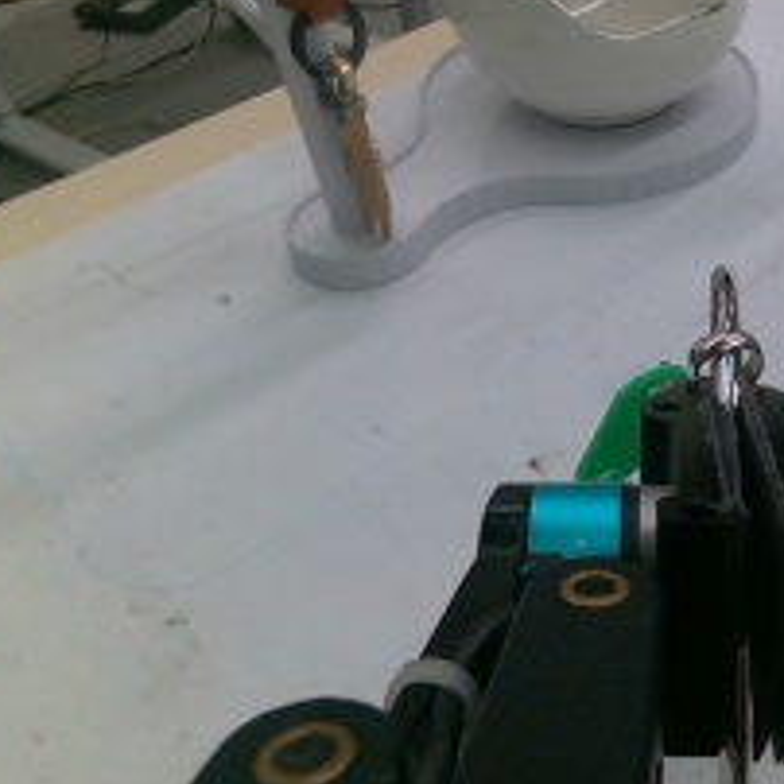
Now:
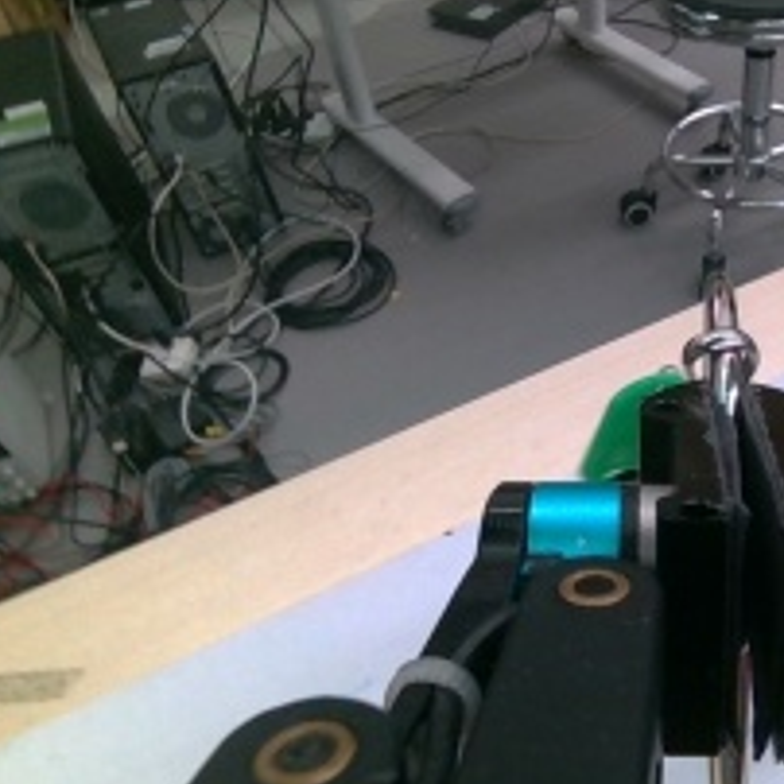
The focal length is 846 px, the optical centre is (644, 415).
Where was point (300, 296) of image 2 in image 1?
out of view
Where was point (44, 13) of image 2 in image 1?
out of view
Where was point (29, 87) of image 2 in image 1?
out of view
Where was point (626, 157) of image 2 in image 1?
hidden
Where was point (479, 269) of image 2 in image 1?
hidden
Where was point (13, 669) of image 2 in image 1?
out of view
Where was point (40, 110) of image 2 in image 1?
out of view
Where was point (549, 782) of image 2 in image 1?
on the gripper
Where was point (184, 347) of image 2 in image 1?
out of view
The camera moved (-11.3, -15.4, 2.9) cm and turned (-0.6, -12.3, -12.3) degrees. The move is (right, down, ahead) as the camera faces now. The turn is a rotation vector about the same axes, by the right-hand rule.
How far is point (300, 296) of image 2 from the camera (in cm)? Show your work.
In image 1: out of view, so can't triangulate
Estimated depth ≈ 144.0 cm
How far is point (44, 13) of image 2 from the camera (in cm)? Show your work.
In image 1: out of view, so can't triangulate
Estimated depth ≈ 197.4 cm
